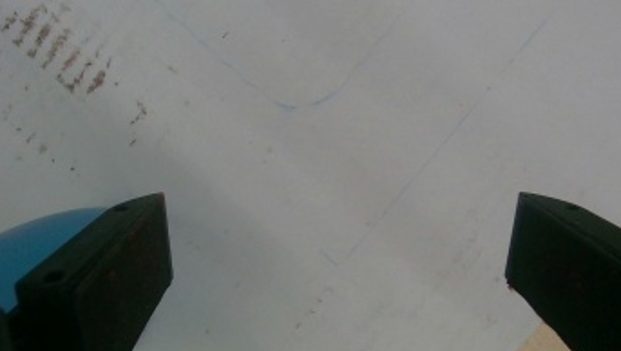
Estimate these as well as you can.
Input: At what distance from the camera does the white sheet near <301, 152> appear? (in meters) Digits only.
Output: 0.252
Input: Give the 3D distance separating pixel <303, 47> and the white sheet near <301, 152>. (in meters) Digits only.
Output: 0.066
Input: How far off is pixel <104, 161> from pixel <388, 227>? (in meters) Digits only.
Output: 0.187
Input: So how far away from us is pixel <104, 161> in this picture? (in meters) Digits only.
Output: 0.250
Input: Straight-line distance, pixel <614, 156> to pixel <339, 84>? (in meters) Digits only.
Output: 0.177
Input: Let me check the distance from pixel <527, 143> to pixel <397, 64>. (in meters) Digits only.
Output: 0.095
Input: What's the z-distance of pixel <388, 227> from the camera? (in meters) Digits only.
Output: 0.252
